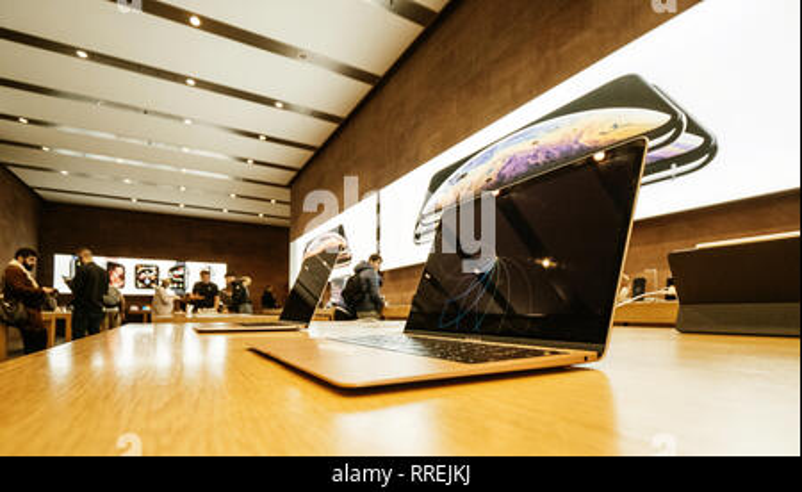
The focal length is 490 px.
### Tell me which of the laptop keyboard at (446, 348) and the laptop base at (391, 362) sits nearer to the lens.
The closer one is the laptop base.

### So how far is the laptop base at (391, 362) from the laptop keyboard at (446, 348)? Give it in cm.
They're about 8.2 centimetres apart.

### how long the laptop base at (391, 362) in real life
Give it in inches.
About 10.9 inches.

